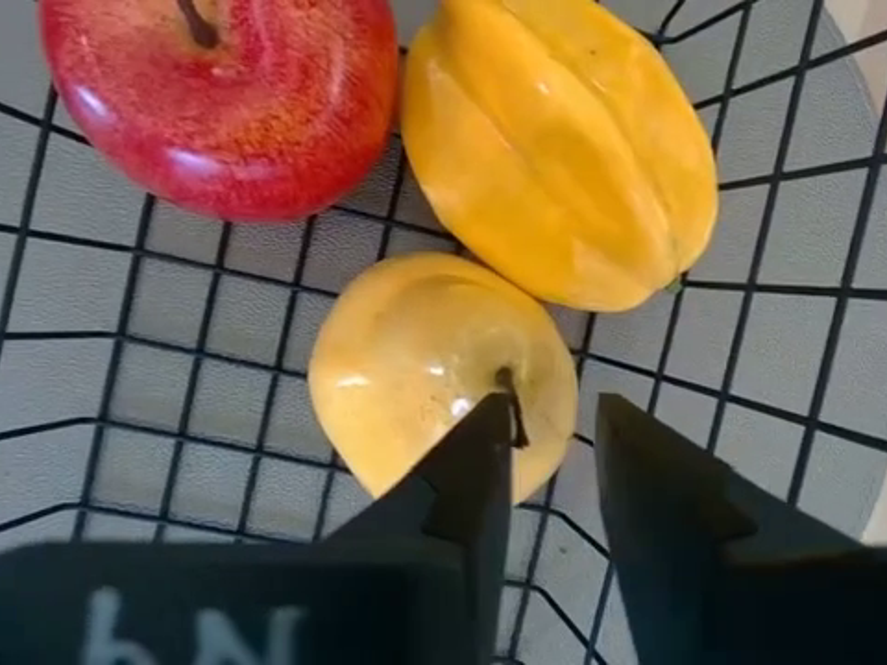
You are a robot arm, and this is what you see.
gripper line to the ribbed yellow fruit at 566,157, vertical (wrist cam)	Up: 4.4 cm
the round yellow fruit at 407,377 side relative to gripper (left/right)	Left
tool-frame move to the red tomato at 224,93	Left: 6.7 cm, up: 5.8 cm, forward: 4.0 cm
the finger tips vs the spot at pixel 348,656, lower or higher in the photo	Higher
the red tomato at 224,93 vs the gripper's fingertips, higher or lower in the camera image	Higher
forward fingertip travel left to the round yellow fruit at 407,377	2.1 cm
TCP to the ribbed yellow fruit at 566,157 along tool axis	5.2 cm
